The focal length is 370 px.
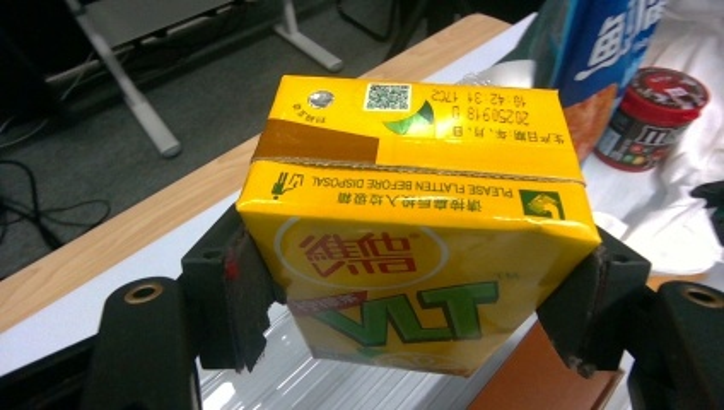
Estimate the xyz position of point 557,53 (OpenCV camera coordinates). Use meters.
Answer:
(0.118, -0.091, 0.222)

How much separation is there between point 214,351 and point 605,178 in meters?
0.389

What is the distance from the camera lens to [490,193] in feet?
0.233

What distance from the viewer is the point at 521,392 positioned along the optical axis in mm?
192

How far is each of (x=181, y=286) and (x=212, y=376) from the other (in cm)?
23.4

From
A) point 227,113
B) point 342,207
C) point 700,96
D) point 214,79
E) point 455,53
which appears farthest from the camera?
point 214,79

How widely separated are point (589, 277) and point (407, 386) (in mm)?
214

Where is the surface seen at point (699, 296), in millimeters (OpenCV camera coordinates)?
(59, 16, 64)

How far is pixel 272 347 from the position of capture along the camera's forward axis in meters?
0.275

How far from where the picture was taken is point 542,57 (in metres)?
0.236

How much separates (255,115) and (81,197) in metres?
0.660

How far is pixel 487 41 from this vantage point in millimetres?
548

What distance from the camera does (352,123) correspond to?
8.2cm

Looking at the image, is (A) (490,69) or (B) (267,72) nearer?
(A) (490,69)

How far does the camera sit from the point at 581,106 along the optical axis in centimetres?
26.7

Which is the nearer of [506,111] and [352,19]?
[506,111]

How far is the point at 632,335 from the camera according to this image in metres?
0.070

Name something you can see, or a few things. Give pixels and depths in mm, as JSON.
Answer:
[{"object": "yellow cardboard drink carton", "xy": [410, 231], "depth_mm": 70}, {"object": "candy jar", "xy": [651, 118], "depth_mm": 311}]
